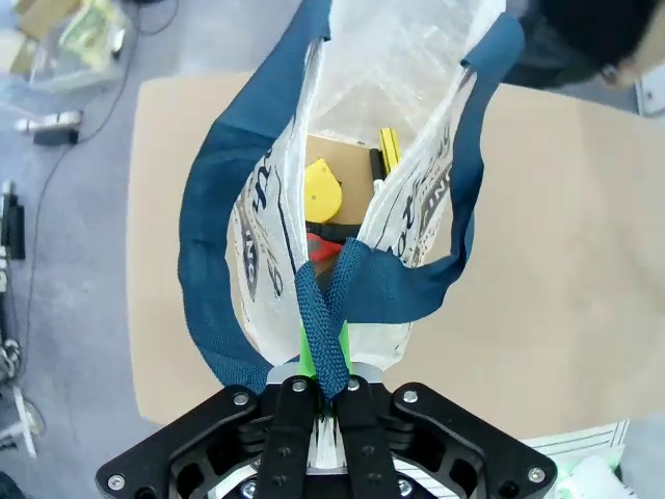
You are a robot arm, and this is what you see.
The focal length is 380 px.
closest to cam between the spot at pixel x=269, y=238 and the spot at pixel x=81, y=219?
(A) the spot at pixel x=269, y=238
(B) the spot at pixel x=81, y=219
A
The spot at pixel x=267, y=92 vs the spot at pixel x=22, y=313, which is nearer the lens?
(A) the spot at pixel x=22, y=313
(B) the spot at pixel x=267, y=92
B
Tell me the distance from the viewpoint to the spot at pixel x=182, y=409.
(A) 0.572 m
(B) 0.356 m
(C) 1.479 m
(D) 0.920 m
A
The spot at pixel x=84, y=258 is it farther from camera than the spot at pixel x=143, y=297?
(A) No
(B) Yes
B
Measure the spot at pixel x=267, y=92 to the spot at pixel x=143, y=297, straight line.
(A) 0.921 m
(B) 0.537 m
B
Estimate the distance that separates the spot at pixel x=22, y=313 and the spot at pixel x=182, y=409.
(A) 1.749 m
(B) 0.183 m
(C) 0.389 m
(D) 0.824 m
A
